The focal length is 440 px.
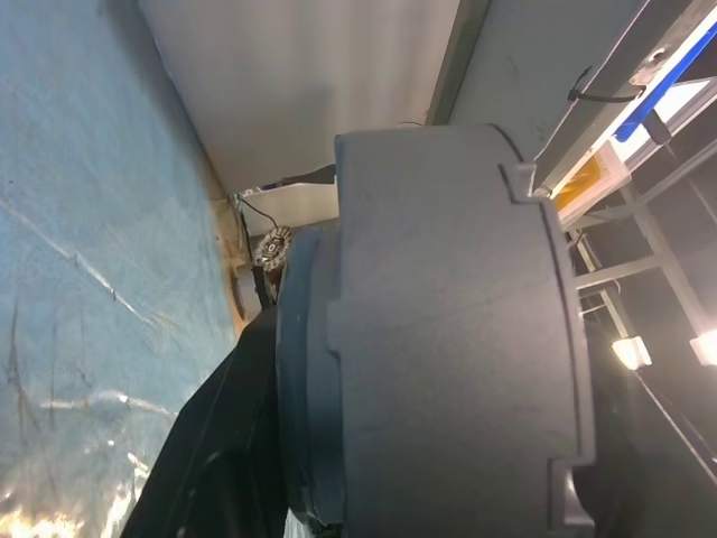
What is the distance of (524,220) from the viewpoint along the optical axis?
65 mm

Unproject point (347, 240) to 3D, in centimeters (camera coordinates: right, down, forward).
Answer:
(-0.2, -0.4, 6.4)

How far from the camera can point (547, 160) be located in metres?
0.45

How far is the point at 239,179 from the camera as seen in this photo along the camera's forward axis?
821 mm

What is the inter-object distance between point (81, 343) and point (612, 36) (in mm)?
385

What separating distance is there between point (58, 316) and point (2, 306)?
0.04 m

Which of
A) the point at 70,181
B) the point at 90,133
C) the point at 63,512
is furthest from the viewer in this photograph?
the point at 90,133

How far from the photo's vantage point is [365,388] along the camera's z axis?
0.191 feet

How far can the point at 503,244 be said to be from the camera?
0.209ft

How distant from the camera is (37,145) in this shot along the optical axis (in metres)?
0.20

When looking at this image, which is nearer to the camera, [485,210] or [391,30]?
[485,210]

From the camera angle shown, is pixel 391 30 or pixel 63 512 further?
pixel 391 30

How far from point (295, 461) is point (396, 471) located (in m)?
0.02

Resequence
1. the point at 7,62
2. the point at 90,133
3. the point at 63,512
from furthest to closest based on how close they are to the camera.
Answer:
the point at 90,133 → the point at 7,62 → the point at 63,512

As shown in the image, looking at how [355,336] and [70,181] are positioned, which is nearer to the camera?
[355,336]

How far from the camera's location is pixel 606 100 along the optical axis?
358mm

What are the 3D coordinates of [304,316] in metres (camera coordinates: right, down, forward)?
(-0.009, 0.007, 0.071)

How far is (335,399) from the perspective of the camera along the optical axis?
0.215 feet

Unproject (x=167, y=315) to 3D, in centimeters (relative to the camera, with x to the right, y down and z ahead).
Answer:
(-14.6, 3.4, 33.6)

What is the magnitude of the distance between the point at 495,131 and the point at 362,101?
29.96 inches

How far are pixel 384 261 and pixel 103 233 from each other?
0.805ft

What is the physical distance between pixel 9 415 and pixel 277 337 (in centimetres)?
13.0

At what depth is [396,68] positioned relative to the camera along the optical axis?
0.74 m
